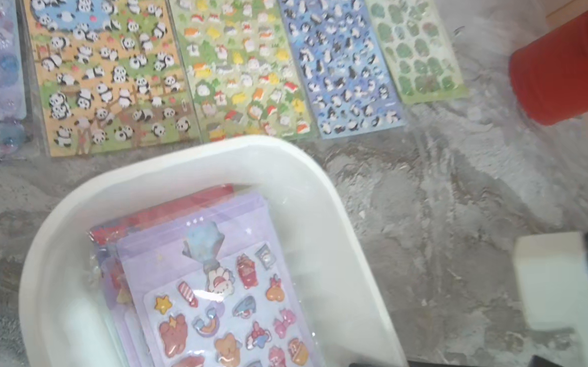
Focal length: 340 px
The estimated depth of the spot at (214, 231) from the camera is 17.8 cm.
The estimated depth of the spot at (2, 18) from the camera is 18.0 cm.
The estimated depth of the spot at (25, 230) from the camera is 16.0 cm.
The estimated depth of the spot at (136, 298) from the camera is 15.2 cm.
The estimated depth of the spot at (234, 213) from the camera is 18.6 cm.
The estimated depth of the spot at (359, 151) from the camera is 30.2 cm.
